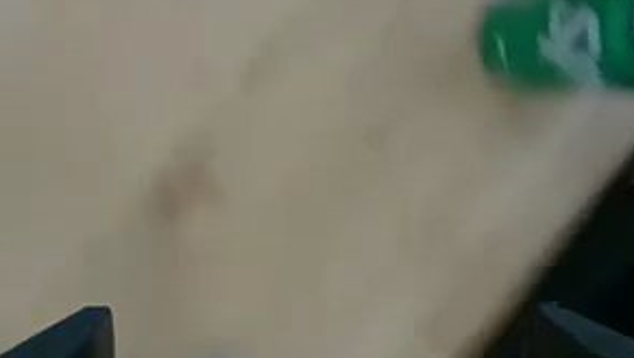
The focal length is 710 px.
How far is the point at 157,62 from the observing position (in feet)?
1.211

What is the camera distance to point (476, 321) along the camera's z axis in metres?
0.473

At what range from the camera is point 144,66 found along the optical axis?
367 mm

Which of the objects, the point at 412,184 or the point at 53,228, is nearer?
the point at 53,228

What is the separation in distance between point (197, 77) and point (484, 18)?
0.177 m

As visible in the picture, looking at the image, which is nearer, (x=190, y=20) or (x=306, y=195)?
(x=190, y=20)

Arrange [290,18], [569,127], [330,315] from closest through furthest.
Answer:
[290,18]
[330,315]
[569,127]

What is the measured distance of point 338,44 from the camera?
1.330ft

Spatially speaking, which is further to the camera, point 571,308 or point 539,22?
point 571,308

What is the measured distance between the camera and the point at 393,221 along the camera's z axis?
437mm

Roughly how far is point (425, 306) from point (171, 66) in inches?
8.65

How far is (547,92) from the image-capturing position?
46.3 cm

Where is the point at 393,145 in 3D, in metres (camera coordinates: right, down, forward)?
(0.044, -0.020, 0.428)

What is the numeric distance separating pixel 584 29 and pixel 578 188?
0.525 feet

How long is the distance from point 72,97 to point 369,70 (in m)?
0.167

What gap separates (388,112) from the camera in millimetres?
424

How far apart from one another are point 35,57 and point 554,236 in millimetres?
344

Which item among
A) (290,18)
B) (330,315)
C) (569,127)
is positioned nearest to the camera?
(290,18)

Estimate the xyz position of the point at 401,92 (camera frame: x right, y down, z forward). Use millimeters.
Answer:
(48, -50, 425)

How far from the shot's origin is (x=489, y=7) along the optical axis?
17.15 inches

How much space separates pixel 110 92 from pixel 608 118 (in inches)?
12.69

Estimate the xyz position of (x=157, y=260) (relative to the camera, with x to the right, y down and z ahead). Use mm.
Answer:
(-89, 46, 385)

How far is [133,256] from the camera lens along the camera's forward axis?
0.380m
